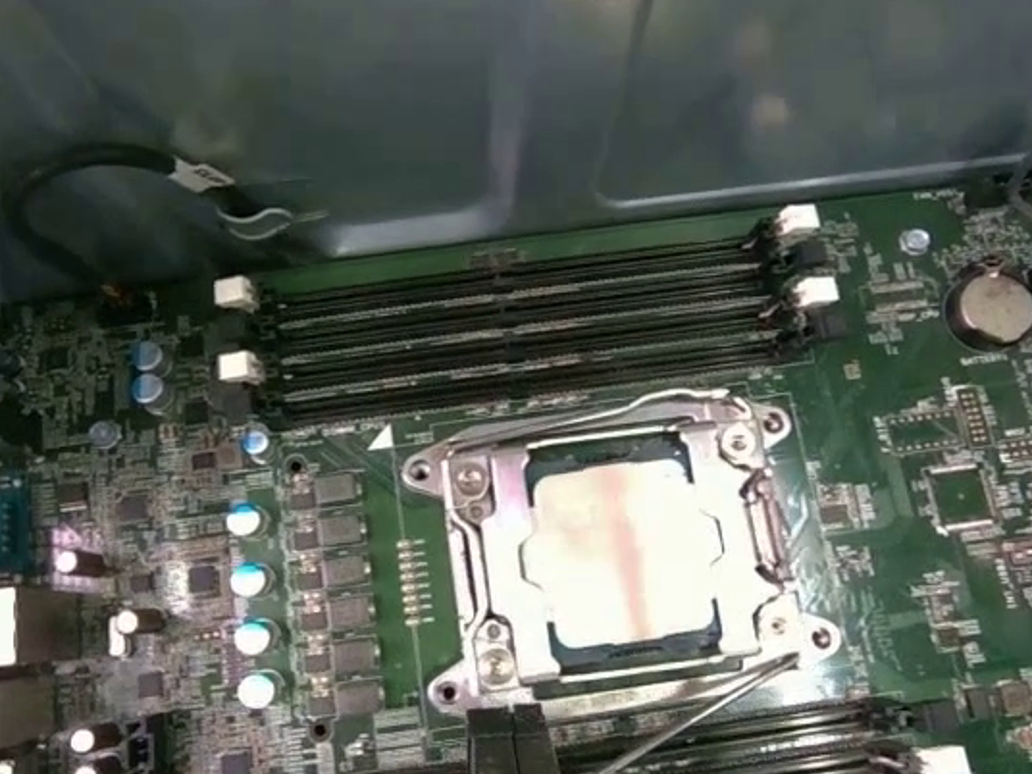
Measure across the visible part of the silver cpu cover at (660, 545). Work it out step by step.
True size: about 8.3 cm
Edge pixels: (454, 585), (780, 523)
Size in the image = sqrt((780 - 454)^2 + (585 - 523)^2) = 332 px
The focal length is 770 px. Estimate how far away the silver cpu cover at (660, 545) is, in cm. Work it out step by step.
Distance = focal length * true size / size in the image = 770 * 8.3 / 332 = 19.3 cm
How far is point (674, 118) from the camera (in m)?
0.175
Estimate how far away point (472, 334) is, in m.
0.208
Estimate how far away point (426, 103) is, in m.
0.160
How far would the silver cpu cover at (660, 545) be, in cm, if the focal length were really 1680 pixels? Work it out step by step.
Distance = focal length * true size / size in the image = 1680 * 8.3 / 332 = 42.0 cm
